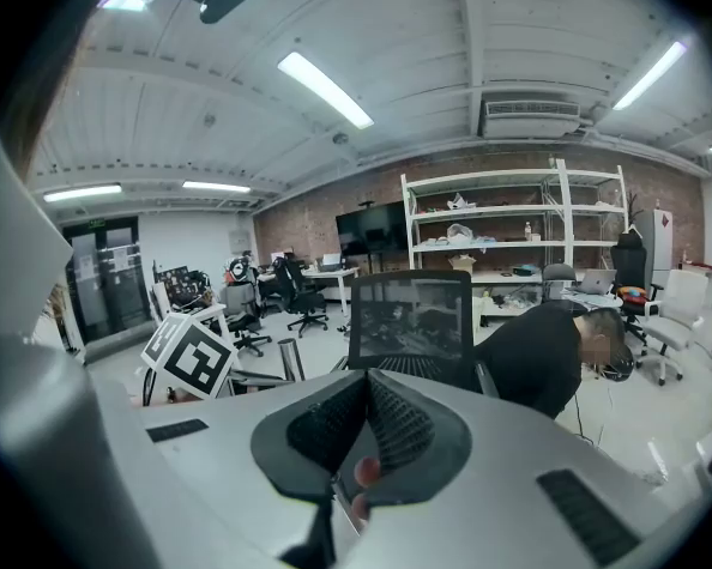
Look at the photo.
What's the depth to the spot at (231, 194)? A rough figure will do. Roughly 3.7 metres from the viewpoint.
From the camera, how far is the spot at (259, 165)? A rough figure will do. Depth: 3.0 metres.
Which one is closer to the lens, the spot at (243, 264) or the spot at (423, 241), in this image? the spot at (243, 264)
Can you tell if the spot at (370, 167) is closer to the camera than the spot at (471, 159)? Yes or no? no
